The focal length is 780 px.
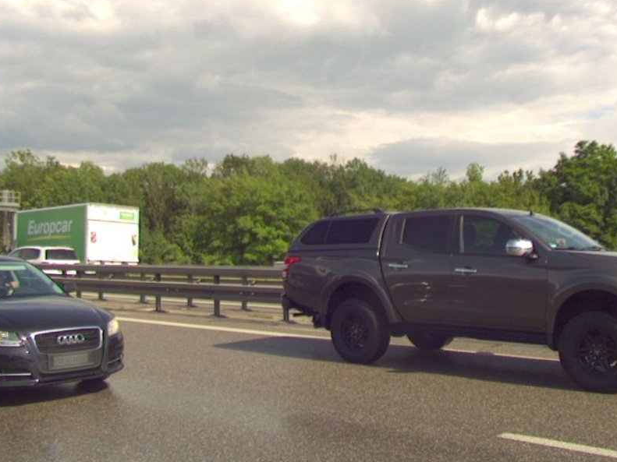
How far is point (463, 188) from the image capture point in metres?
64.3

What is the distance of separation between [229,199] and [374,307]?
55750mm

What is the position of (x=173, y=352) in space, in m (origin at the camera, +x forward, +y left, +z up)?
(10.62, 1.83, -1.61)

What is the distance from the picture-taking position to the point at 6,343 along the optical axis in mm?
7418

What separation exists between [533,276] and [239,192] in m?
56.1

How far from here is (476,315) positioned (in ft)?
27.6

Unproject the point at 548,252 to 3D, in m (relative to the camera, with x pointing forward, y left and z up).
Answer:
(7.98, -2.47, -0.21)

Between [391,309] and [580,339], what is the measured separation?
2.32 m

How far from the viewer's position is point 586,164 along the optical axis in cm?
6097

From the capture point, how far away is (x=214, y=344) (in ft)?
37.5

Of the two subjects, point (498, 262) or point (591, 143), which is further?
point (591, 143)

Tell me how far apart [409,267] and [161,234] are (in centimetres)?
2471

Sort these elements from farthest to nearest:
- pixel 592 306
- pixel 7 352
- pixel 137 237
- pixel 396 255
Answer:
pixel 137 237
pixel 396 255
pixel 592 306
pixel 7 352

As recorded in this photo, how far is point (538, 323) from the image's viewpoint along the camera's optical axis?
796 cm

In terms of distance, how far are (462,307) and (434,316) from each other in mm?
347

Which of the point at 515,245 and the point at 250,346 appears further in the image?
the point at 250,346

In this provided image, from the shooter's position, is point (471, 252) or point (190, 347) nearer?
point (471, 252)

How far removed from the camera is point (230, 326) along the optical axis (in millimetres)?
14179

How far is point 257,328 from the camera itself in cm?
1397

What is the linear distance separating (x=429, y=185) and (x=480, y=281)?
192 ft

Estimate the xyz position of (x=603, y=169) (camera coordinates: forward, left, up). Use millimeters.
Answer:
(61669, -23469, 4743)

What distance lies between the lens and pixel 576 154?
205 ft

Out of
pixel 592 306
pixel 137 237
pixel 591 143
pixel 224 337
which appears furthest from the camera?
pixel 591 143
